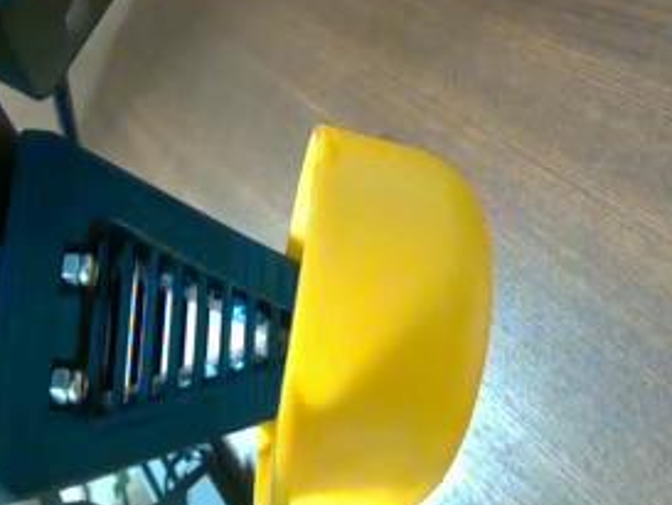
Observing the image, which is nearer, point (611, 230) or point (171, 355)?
point (171, 355)

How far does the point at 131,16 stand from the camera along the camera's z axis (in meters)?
0.802

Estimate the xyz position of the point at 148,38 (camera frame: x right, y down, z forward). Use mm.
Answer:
(-179, -203, 760)

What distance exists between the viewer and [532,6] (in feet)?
1.400

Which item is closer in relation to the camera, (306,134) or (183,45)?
(306,134)

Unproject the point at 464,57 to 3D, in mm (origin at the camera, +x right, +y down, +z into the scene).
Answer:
(70, -107, 454)

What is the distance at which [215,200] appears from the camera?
1.981ft

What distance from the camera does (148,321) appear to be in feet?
0.458

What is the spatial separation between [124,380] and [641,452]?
0.256m

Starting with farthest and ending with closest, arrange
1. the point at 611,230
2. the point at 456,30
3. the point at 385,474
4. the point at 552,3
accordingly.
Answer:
the point at 456,30 → the point at 552,3 → the point at 611,230 → the point at 385,474

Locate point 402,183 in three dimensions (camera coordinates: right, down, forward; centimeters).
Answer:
(0.9, -0.9, 11.0)

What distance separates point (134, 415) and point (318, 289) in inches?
2.05

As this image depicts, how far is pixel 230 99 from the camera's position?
2.044 ft

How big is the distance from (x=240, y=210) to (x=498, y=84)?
0.727 feet

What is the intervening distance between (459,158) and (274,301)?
30.7 cm

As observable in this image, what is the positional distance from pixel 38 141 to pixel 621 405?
27.6 cm

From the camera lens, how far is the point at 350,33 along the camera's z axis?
53.3 centimetres

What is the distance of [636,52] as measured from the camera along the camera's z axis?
1.234 ft

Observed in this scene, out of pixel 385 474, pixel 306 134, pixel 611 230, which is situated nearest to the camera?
pixel 385 474

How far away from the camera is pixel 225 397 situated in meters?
0.140

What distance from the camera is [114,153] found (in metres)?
0.758
